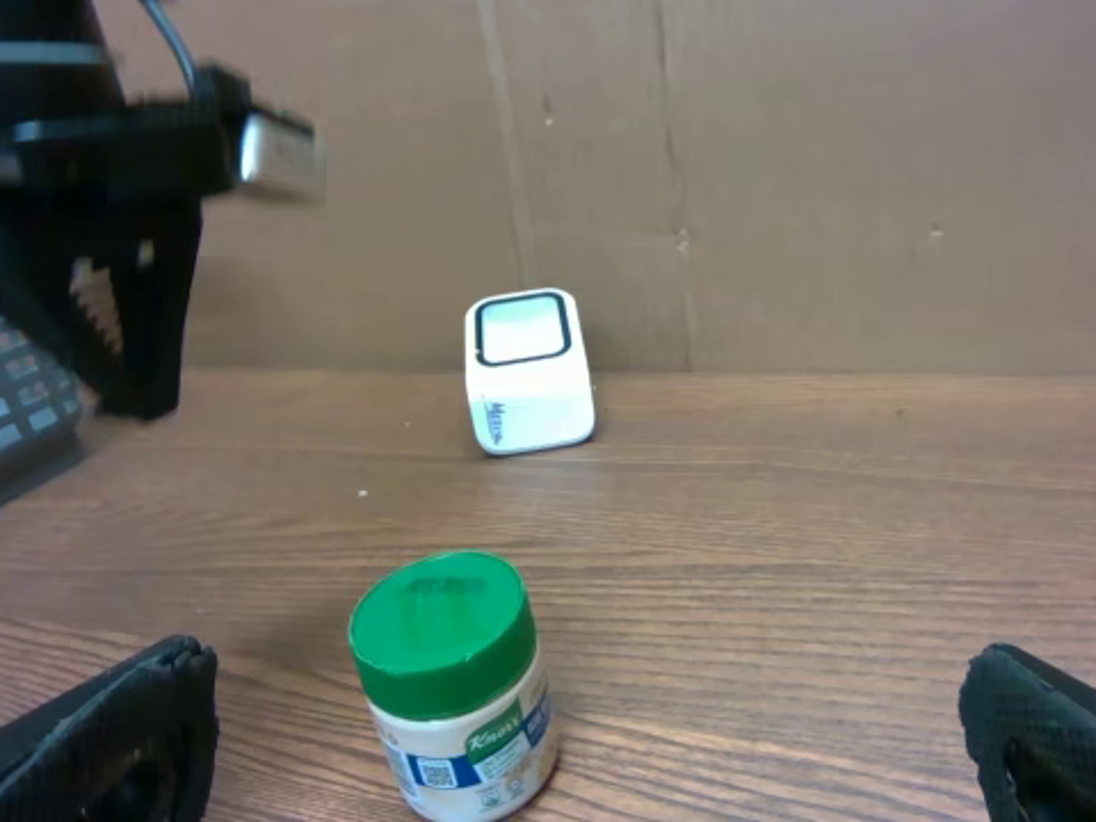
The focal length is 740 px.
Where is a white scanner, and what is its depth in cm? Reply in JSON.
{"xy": [530, 371], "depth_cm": 53.9}
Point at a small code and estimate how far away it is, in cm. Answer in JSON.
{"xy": [444, 772], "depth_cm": 25.7}
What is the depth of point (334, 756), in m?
0.321
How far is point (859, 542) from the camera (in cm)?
41.1
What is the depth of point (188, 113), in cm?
24.4
